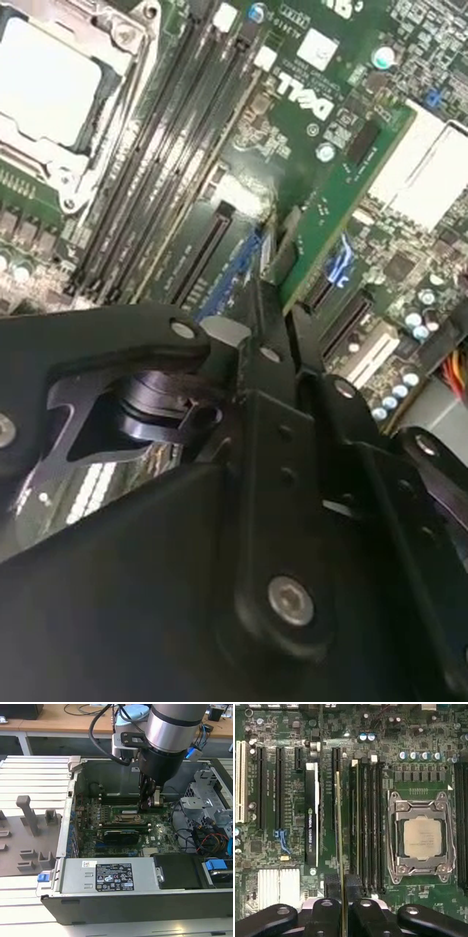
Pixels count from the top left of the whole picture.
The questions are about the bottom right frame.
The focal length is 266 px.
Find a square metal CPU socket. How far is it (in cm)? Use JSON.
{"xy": [423, 838], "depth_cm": 29.2}
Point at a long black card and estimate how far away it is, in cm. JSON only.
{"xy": [311, 814], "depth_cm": 22.2}
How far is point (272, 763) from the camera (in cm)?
29.2
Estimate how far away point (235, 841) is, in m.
0.28
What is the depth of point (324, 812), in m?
0.29
